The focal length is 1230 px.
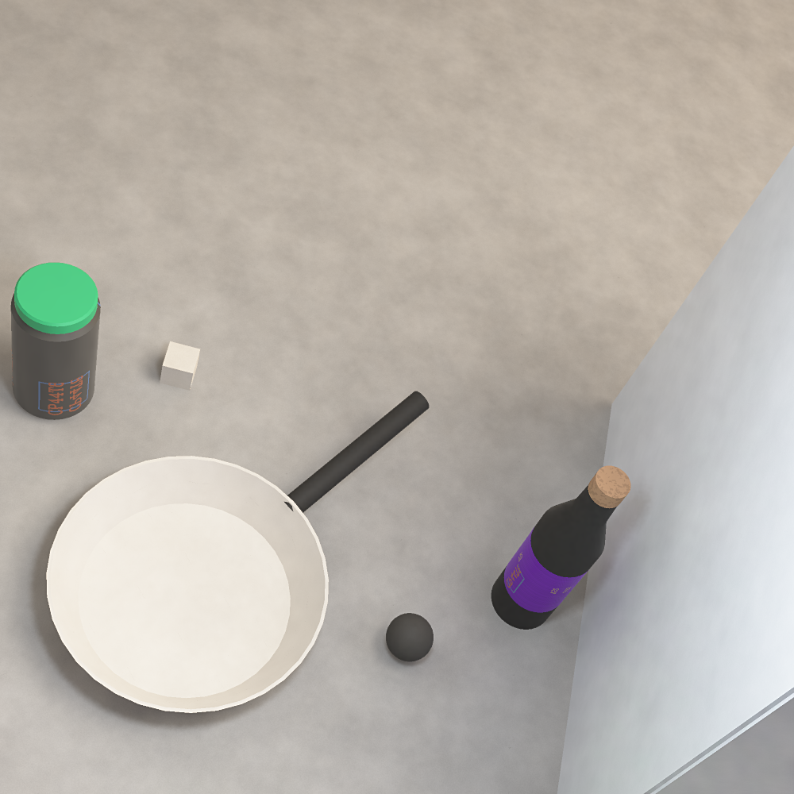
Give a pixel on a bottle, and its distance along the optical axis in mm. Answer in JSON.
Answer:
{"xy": [558, 552], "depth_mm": 1045}

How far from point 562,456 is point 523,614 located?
209mm

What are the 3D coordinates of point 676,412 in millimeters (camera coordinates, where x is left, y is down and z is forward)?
(-249, 14, 1096)

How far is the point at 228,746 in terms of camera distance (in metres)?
1.032

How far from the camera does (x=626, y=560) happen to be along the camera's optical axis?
1.102 metres

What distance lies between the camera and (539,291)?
140.1 centimetres

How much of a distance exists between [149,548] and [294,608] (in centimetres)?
14.2

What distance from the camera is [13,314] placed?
1.057 m

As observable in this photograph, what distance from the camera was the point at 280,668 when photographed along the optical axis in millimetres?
1048

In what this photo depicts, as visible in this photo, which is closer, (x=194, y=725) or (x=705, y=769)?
(x=705, y=769)

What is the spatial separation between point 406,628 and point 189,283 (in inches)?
17.42

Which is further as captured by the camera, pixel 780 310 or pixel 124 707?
pixel 124 707

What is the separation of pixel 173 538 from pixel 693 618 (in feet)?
1.560

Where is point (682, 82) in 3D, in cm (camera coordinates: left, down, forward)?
(-38.8, -42.6, 167.5)

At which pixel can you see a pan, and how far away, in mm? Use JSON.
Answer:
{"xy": [198, 576], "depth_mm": 1105}

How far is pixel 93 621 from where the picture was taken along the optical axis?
3.475 ft

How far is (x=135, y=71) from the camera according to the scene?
1438 millimetres

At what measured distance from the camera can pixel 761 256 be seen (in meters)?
1.007

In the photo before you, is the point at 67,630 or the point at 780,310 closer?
the point at 780,310
